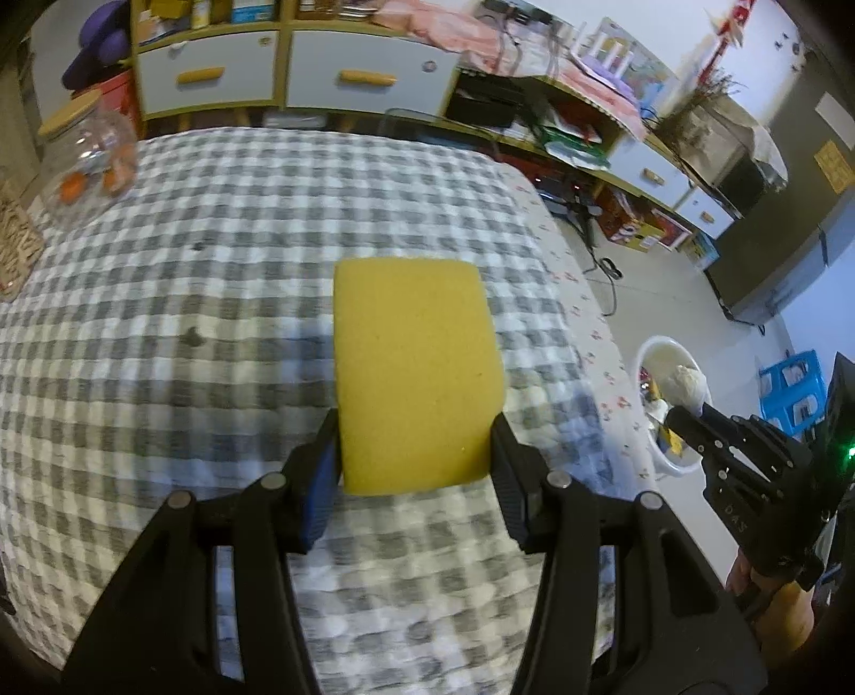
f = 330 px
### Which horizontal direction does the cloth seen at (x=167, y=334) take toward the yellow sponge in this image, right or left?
right

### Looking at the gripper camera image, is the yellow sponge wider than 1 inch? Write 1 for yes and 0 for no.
1

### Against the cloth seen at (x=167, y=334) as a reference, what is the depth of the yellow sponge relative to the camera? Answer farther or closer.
closer

